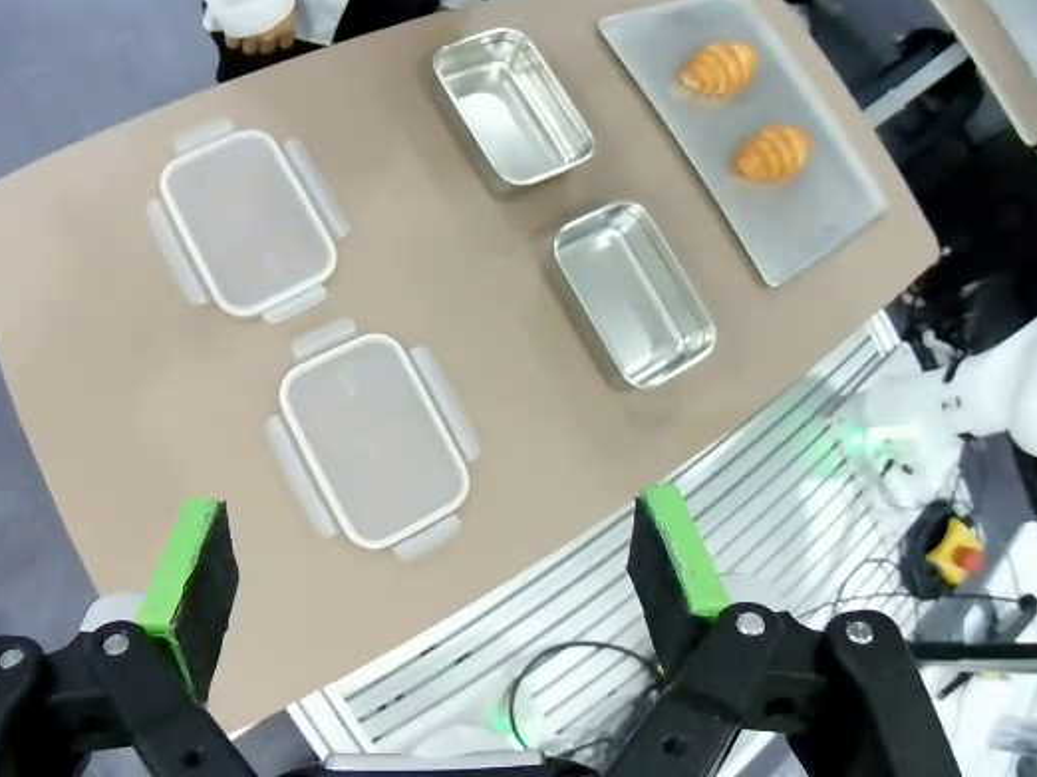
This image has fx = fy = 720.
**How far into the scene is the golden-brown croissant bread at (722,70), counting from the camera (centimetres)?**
86 centimetres

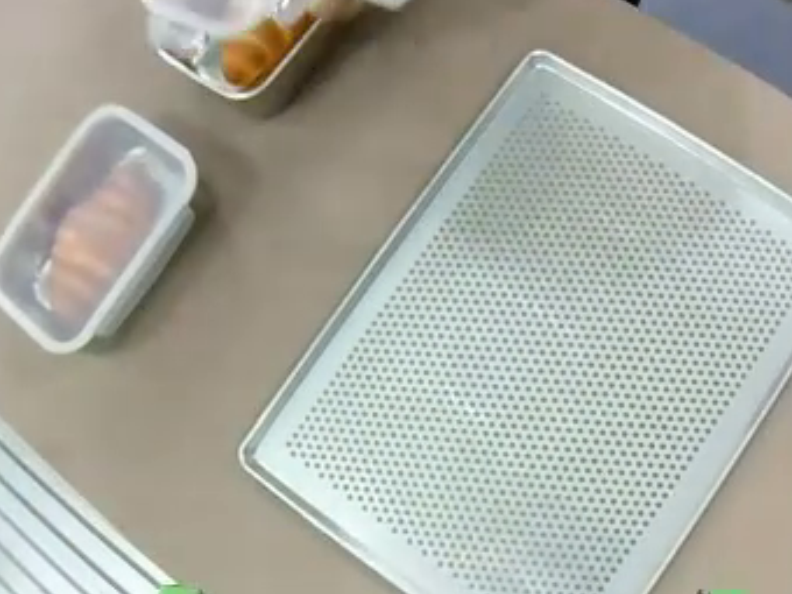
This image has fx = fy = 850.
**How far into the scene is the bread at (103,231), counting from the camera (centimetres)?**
66 centimetres

